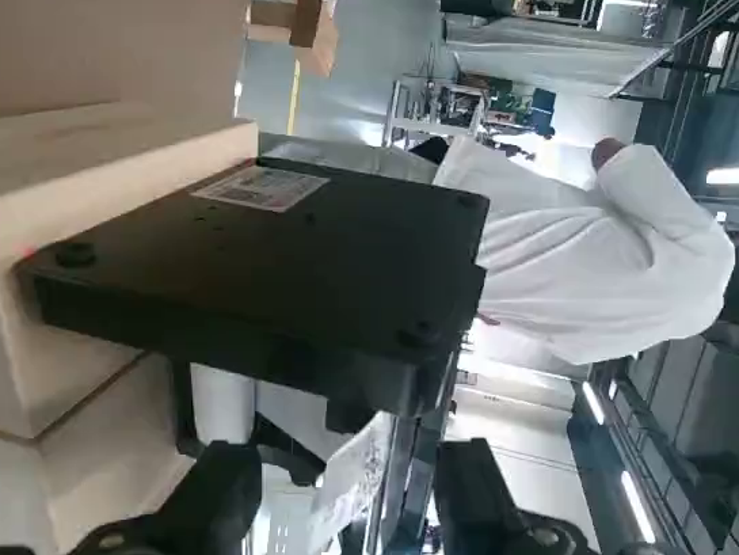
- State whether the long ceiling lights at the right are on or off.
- On
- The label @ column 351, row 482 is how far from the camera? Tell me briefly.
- The range from the camera to the label @ column 351, row 482 is 0.17 meters.
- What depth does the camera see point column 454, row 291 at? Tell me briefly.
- From the viewpoint of this photo, point column 454, row 291 is 0.20 meters away.
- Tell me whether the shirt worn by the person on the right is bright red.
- No, the shirt is white.
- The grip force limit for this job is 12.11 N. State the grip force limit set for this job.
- The grip force limit is 12.11 N.
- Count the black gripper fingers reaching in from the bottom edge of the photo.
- Two fingers
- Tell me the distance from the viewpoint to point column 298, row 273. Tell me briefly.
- Seen from the camera, point column 298, row 273 lies at a depth of 0.20 meters.
